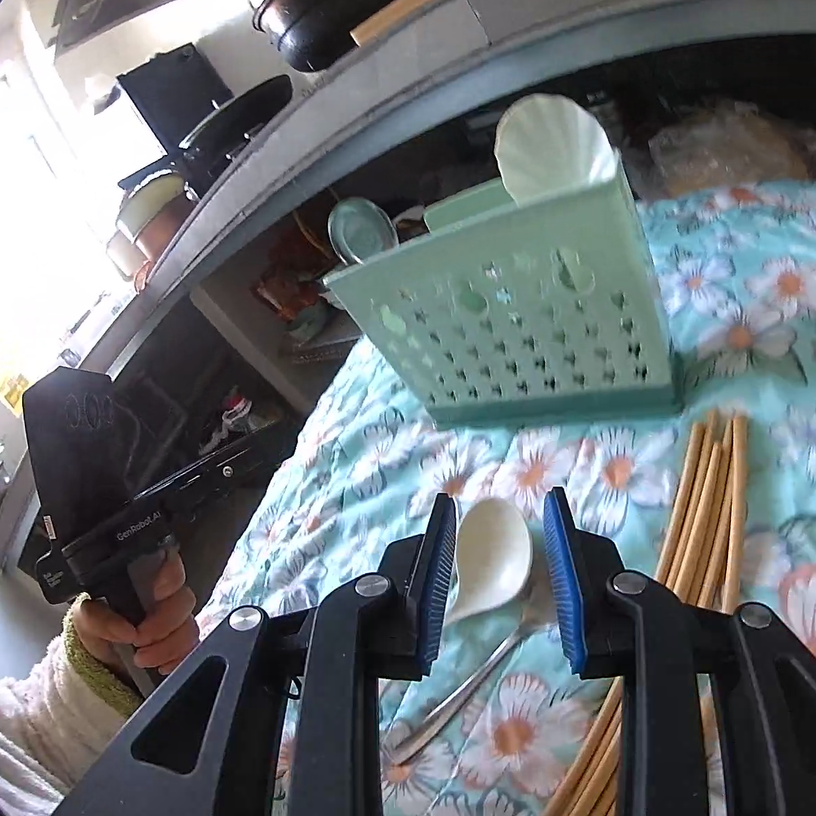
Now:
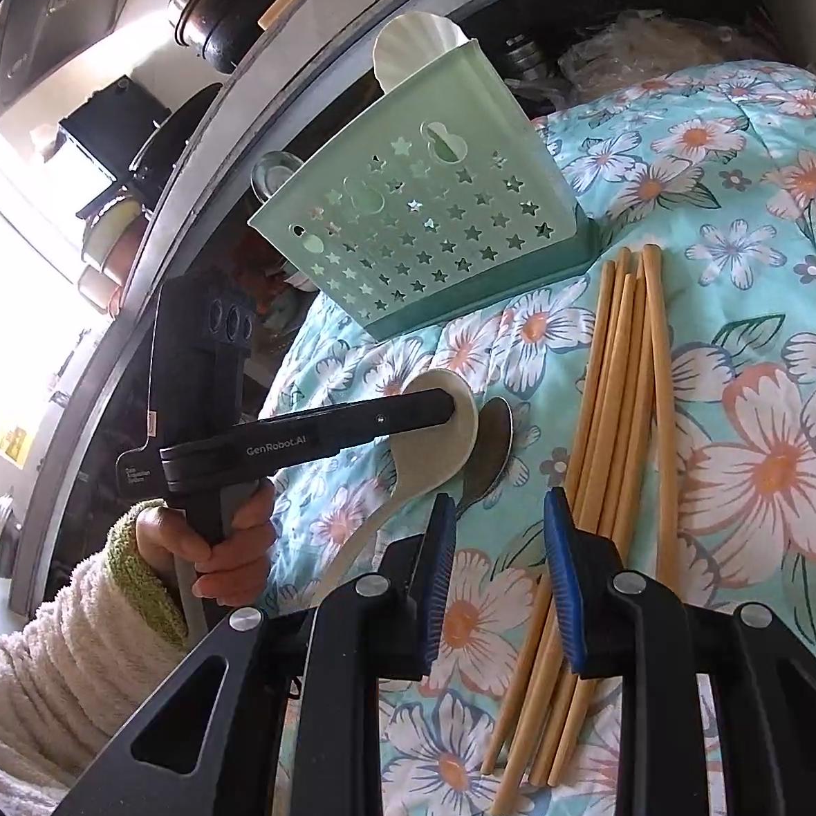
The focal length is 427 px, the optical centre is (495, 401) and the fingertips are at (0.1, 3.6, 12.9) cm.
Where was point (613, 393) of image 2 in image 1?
[688, 565]
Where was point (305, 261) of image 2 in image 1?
[379, 335]
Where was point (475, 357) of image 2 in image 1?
[549, 482]
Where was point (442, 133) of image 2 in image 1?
[571, 260]
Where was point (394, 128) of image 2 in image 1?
[521, 241]
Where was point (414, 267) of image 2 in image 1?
[499, 373]
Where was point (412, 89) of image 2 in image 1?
[554, 208]
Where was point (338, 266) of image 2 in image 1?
[416, 351]
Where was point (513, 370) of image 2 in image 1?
[590, 511]
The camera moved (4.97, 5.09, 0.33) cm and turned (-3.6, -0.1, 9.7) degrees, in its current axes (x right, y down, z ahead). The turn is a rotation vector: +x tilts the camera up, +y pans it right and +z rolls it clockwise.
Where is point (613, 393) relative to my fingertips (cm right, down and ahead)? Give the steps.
Same point in image 1: (688, 565)
Lens distortion: too large to triangulate
Depth by eye ≈ 16.7 cm
Right of the camera = (x - centre x) × depth / focal length = (613 - 495) × 16.7 / 427 = 4.6 cm
Down from the camera = (y - centre y) × depth / focal length = (393 - 401) × 16.7 / 427 = -0.3 cm
From the fingertips = (right, down, depth) - fingertips = (4.6, -0.3, 16.7) - (0.1, 3.6, 12.9) = (4.5, -3.9, 3.8) cm
Is that point where the fingertips would close? no
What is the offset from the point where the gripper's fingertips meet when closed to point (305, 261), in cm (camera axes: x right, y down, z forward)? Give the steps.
Same point in image 1: (379, 335)
Lens distortion: too large to triangulate
Depth by eye ≈ 26.1 cm
Right of the camera ≈ -13.1 cm
Down from the camera ≈ -9.7 cm
From the fingertips = (right, down, depth) - fingertips = (-13.1, -9.7, 26.1) - (0.1, 3.6, 12.9) = (-13.2, -13.3, 13.2) cm
Is that point where the fingertips would close? no
